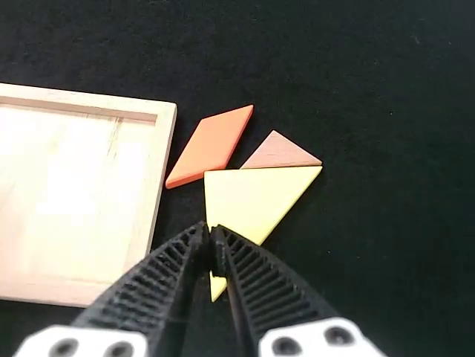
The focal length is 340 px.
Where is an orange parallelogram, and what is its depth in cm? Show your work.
Pixel: (211, 145)
Opposite edges: (191, 136), (229, 158)
Apparent size = sqrt((229 - 191)**2 + (158 - 136)**2) = 44 px
True size ~ 2.6 cm
Depth = focal length * true size / apparent size = 340 * 2.6 / 44 = 20.1 cm
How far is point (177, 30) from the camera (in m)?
0.240
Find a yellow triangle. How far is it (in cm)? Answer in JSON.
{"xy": [249, 196], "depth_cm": 18.8}
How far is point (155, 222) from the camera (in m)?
0.183
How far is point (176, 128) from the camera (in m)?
0.205
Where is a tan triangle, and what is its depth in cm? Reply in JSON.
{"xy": [281, 154], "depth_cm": 19.9}
